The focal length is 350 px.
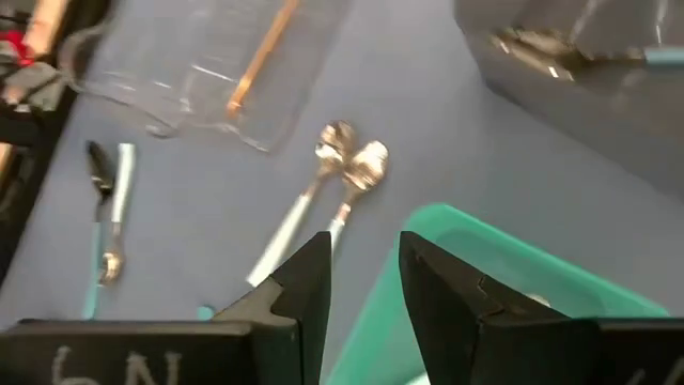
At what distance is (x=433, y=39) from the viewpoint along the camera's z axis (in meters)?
0.27

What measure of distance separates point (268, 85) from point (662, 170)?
0.964 ft

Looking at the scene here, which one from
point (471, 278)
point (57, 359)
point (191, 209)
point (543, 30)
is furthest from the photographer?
point (191, 209)

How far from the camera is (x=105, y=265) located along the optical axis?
384mm

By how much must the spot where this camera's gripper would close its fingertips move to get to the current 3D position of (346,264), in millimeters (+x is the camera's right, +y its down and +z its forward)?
(-5, 40, 163)

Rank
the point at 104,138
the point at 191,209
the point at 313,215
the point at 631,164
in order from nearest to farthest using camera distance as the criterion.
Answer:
the point at 631,164, the point at 313,215, the point at 191,209, the point at 104,138

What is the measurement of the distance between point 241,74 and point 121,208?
0.668ft

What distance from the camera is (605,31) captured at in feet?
0.71

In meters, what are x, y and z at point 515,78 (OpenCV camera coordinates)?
(0.117, -0.074, 0.229)

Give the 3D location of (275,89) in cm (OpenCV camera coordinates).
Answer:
(-5.9, -9.2, 32.0)

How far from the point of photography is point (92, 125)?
430 mm

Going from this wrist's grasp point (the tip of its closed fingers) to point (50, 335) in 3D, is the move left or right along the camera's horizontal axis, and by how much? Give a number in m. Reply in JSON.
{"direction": "left", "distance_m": 0.038}

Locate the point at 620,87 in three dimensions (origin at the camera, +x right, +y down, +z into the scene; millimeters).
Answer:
(172, -63, 210)

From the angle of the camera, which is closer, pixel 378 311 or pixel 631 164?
pixel 631 164

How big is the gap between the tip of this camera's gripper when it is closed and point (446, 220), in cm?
9.4

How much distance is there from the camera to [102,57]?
17.29 inches

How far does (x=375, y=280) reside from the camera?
26.1 cm

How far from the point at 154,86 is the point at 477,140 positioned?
1.148 feet

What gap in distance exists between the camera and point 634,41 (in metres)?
0.21

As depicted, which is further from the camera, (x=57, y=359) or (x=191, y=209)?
(x=191, y=209)

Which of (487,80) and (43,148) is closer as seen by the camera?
(487,80)

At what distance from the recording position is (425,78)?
26.4 cm

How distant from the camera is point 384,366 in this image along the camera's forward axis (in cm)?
25.1

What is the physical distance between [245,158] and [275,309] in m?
0.28

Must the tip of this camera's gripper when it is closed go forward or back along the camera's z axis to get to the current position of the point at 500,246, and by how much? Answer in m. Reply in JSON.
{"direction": "forward", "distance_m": 0.118}

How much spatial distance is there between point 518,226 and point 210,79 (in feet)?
1.03

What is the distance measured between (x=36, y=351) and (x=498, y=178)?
24.5 centimetres
